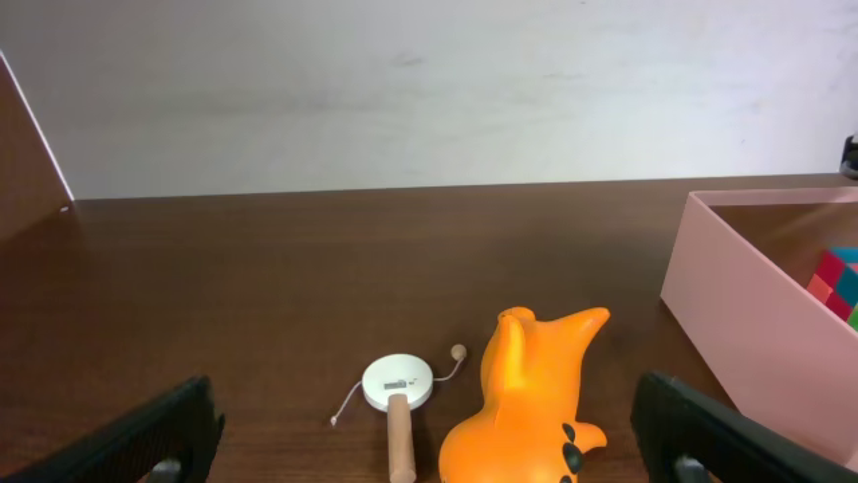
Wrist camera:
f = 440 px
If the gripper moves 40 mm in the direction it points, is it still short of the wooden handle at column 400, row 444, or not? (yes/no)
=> yes
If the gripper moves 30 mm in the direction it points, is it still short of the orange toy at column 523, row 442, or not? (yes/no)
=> yes
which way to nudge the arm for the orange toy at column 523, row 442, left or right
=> right
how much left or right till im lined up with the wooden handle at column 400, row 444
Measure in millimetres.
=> left 17 mm
